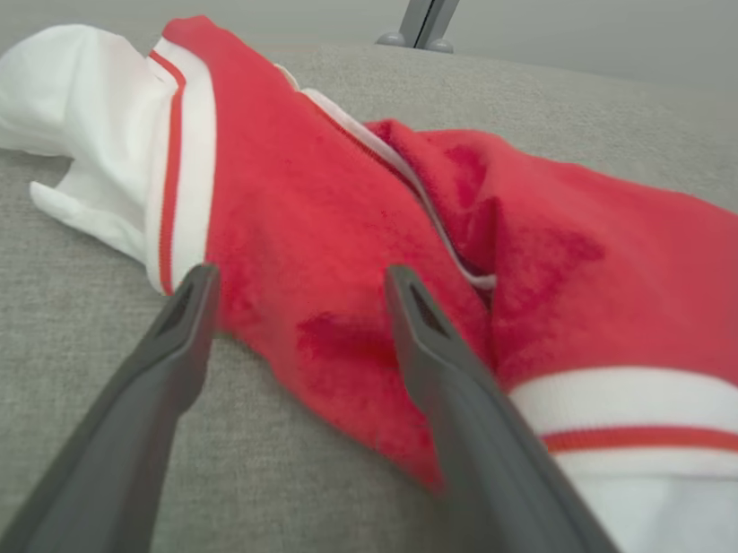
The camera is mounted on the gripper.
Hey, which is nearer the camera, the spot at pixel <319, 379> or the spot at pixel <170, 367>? The spot at pixel <170, 367>.
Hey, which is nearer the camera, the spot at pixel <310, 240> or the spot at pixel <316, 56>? The spot at pixel <310, 240>.
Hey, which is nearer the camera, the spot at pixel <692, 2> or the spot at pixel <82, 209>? The spot at pixel <82, 209>.
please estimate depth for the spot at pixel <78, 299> Around 12.5 centimeters.
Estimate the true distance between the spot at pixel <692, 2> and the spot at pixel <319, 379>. Around 77.9 centimeters.
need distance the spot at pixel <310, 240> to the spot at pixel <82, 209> Around 7.5 centimeters.
